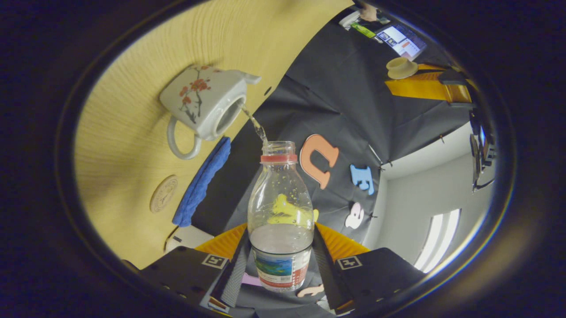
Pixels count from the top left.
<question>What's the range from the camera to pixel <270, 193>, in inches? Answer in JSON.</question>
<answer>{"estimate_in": 4.3}</answer>
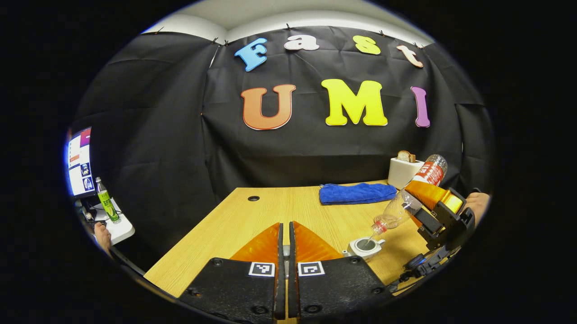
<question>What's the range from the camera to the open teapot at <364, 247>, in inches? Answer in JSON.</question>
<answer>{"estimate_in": 8.2}</answer>
